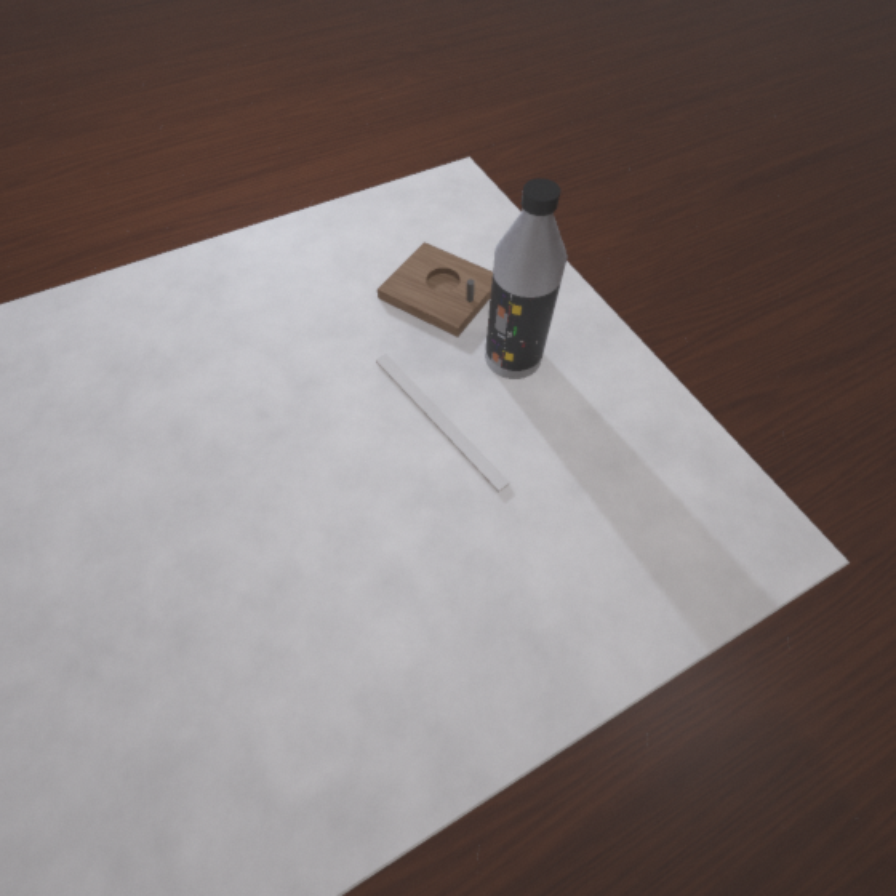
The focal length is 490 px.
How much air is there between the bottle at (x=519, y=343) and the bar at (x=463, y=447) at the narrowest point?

0.082 metres

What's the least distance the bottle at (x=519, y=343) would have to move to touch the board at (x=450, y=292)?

0.037 metres

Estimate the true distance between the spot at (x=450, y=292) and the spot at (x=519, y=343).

0.147 metres

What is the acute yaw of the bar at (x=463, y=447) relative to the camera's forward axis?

39 deg

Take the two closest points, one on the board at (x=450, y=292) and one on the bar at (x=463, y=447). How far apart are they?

0.070 metres

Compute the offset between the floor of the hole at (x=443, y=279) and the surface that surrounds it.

0.009 metres

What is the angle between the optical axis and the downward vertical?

29 deg

